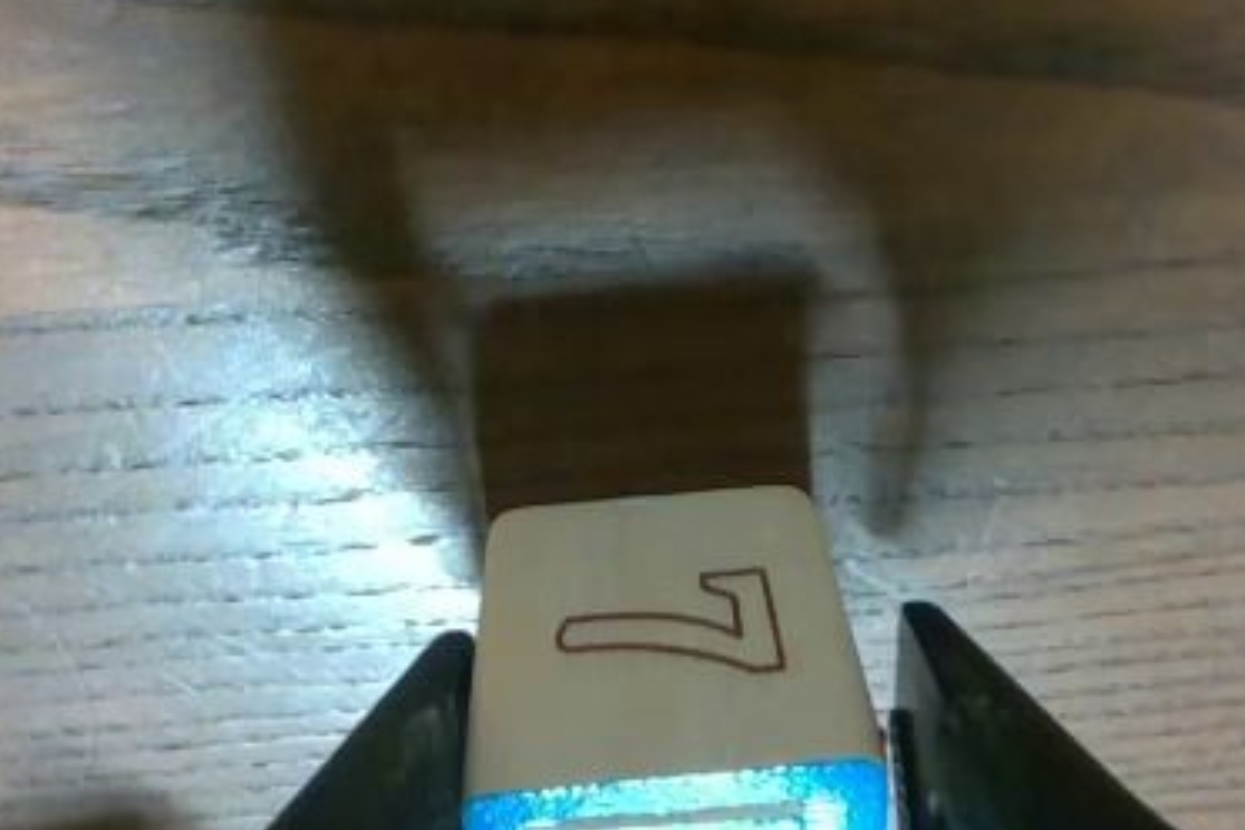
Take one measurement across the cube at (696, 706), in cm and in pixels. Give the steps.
Real size ≈ 2.9 cm
Edges: (473, 706), (868, 706)
Size in the image = 868 − 473 = 395 px
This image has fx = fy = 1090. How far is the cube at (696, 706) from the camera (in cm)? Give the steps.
Distance = focal length × real size ÷ size in the image = 1090 × 2.9 ÷ 395 = 8.0 cm
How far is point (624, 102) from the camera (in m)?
0.081
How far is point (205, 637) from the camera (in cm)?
10.5
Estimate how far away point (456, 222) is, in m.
0.085
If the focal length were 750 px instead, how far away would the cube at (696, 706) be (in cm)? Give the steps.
Distance = focal length × real size ÷ size in the image = 750 × 2.9 ÷ 395 = 5.5 cm
